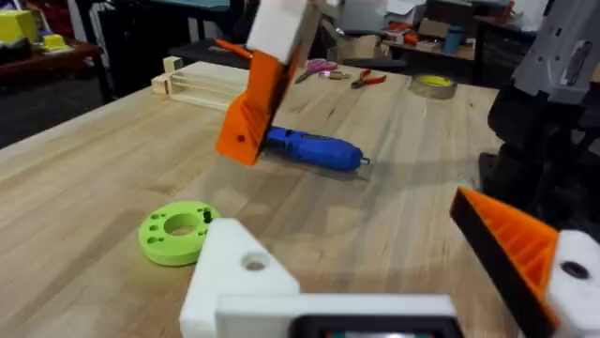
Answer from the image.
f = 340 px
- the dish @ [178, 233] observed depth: 38.9 cm
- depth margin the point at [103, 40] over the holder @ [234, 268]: 221.1 cm
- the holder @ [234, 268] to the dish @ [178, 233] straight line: 28.4 cm
